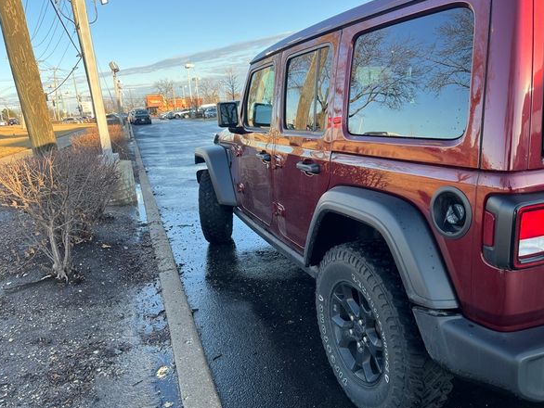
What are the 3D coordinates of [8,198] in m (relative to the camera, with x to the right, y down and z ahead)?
(-2.50, -0.05, 4.18)

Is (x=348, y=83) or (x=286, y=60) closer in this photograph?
(x=348, y=83)

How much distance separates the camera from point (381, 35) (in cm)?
218

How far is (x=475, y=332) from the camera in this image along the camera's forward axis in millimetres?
1639

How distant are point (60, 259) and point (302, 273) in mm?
2371

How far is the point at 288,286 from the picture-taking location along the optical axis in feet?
13.3

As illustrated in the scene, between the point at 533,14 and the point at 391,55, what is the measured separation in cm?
71

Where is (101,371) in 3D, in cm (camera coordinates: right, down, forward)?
(-109, 107, 280)

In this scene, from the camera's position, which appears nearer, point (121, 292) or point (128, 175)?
point (121, 292)

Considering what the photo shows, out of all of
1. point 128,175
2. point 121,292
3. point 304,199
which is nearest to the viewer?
point 304,199

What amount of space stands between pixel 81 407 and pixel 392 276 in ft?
6.17

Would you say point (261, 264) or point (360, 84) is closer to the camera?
point (360, 84)

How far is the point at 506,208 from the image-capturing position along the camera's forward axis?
4.91 ft

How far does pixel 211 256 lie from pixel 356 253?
3.05 metres

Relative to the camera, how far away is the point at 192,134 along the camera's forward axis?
89.1ft

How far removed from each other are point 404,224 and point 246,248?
349cm

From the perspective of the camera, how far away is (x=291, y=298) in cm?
382

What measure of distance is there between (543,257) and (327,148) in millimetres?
1266

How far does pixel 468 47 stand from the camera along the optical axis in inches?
66.0

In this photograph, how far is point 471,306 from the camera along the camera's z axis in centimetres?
169

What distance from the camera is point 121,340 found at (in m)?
3.17

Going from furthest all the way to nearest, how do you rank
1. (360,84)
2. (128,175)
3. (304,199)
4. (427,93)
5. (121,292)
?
(128,175) → (121,292) → (304,199) → (360,84) → (427,93)

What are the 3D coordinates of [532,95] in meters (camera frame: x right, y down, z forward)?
(0.90, -0.38, 1.51)
